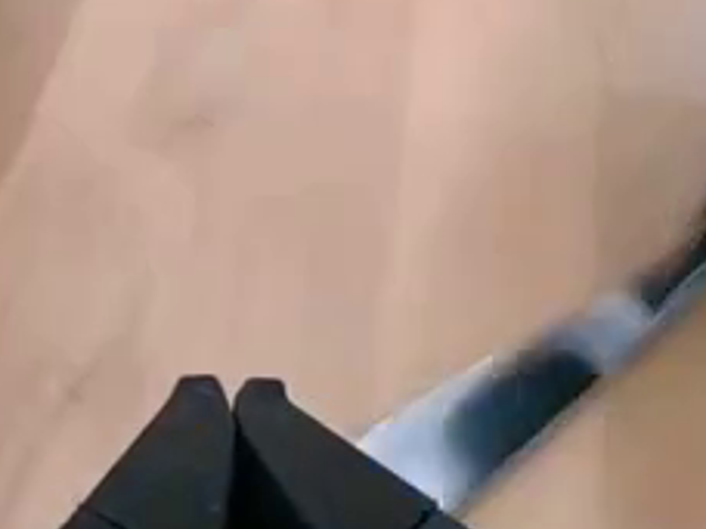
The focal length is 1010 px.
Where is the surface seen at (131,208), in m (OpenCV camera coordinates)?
(-0.054, -0.014, 0.239)

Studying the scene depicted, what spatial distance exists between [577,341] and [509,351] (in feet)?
0.050

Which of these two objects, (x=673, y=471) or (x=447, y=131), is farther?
(x=447, y=131)

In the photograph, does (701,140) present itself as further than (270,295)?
Yes

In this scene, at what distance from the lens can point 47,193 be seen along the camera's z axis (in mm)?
239

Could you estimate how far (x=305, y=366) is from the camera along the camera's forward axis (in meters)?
0.220

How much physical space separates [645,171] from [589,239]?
1.13 inches

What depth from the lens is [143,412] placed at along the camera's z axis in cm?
20.7

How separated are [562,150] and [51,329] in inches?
5.37

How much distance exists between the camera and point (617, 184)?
0.263m

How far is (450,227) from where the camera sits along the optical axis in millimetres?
248

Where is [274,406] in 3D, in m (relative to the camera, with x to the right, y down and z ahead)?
(-0.008, 0.014, 0.098)

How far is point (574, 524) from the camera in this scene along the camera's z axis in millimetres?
207

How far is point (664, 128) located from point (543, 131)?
31 mm

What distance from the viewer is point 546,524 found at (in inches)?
8.11

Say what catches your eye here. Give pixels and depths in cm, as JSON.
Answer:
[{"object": "knife", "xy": [515, 391], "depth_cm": 22.3}]

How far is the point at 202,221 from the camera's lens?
0.240 metres
